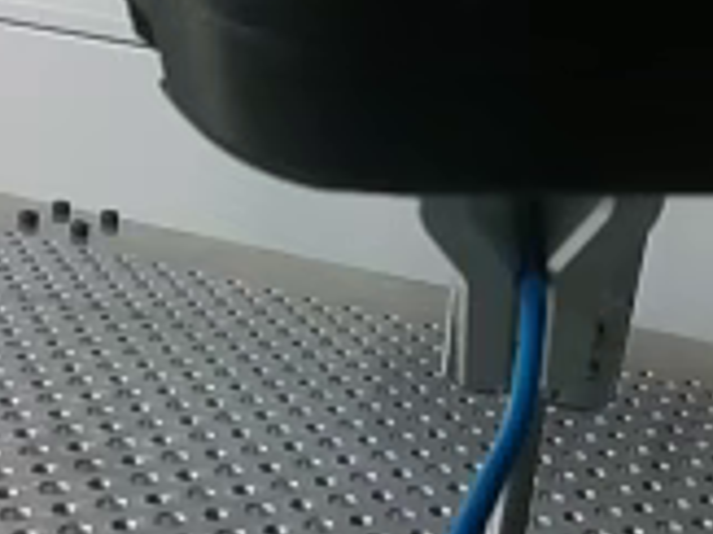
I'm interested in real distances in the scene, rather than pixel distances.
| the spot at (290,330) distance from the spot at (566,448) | 0.147 m |
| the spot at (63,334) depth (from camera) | 0.545 m |
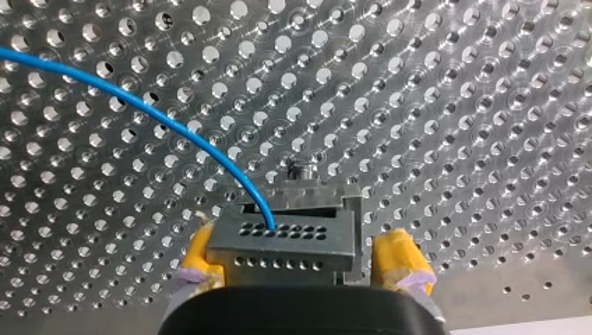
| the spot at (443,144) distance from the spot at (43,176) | 0.245 m |
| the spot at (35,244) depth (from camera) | 0.287 m |
